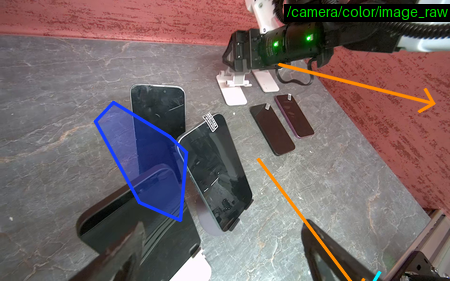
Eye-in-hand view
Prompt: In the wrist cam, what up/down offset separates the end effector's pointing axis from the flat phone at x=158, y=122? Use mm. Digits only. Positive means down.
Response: -6

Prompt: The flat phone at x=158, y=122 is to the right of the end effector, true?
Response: no

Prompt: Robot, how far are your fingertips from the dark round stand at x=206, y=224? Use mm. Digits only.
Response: 208

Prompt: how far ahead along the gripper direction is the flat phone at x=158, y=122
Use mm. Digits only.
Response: 155

